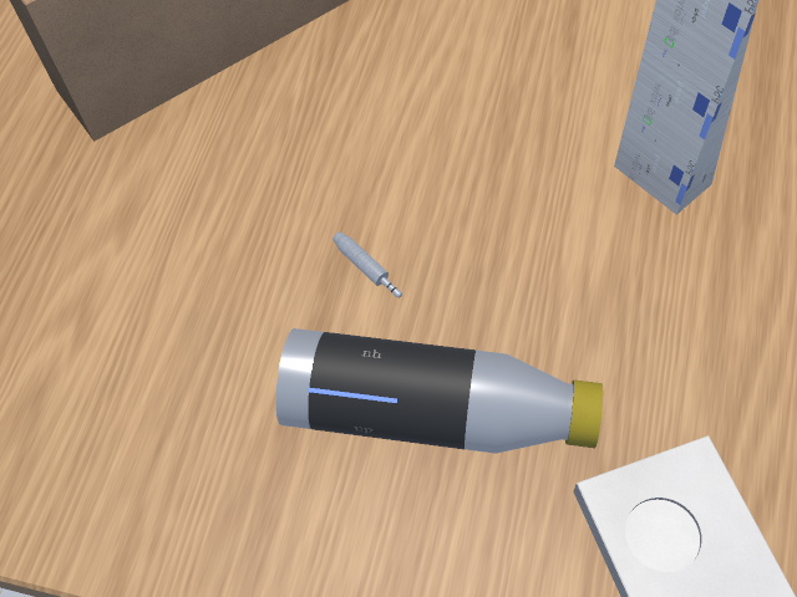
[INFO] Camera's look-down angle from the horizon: 61 deg
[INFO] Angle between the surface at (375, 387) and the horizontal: 23 deg
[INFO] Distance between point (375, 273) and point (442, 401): 10.0 cm
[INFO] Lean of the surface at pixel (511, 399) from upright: 64 deg
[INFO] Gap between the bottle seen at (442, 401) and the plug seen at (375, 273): 3.9 cm
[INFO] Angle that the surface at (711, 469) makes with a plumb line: 90 deg
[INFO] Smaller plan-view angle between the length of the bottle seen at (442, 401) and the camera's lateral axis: 9 deg
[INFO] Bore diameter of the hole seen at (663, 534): 3.3 cm
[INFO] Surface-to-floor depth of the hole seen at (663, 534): 0.3 cm
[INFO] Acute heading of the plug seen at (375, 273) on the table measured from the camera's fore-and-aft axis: 38 deg
